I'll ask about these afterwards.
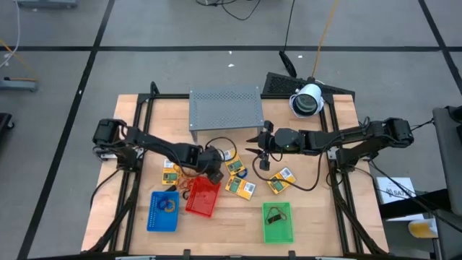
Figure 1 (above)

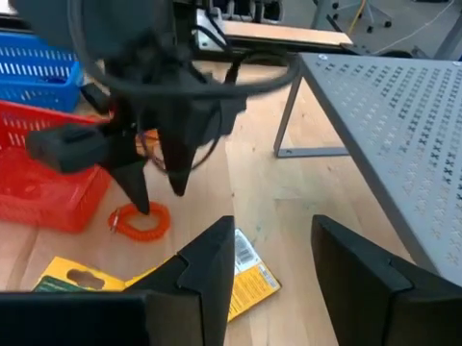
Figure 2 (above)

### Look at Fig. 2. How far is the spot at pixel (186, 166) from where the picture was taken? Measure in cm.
30.5 centimeters

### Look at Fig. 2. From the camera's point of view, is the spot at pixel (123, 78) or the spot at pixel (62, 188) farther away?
The spot at pixel (62, 188)

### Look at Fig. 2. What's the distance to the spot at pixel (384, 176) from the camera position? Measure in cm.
20.3 centimeters

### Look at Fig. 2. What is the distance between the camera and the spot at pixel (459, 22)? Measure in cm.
235.6 centimeters

